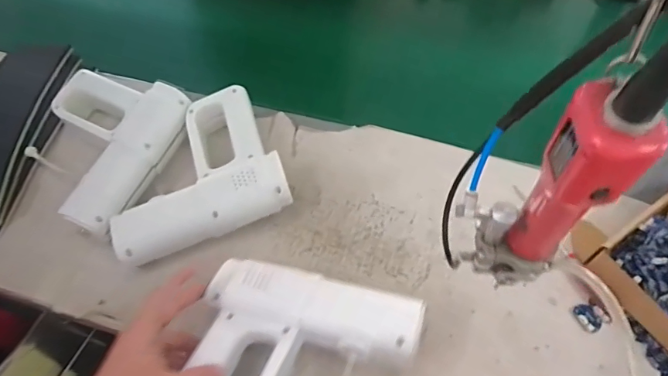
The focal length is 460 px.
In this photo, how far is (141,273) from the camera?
0.544 m

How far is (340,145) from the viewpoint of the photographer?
2.046ft

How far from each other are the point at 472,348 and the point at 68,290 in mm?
464

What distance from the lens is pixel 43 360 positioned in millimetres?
875

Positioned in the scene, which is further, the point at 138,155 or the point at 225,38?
the point at 225,38

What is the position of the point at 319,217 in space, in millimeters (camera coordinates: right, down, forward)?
(-18, 37, 581)

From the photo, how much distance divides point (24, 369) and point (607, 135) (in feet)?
3.280

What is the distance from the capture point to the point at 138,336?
0.396 m

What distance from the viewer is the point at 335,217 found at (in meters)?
0.581

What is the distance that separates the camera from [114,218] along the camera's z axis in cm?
53.7

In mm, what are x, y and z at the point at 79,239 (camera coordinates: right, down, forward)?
(-311, 62, 560)

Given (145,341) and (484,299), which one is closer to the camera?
(145,341)

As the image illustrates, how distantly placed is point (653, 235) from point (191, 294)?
0.505 meters

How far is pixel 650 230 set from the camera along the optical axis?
525 millimetres

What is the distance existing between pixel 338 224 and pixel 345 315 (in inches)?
5.84

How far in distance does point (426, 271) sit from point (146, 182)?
365 mm

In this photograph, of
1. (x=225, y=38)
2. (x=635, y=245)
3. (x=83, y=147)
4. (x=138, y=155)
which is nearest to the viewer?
(x=635, y=245)

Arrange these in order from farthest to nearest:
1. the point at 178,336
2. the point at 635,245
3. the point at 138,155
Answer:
the point at 138,155 → the point at 635,245 → the point at 178,336

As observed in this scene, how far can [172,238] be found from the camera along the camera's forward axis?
52.7 cm

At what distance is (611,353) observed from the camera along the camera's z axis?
48.4 cm

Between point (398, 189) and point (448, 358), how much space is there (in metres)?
0.203

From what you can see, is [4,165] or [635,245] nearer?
[635,245]

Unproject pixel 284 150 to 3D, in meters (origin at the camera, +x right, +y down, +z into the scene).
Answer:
(-0.069, -0.053, 0.638)
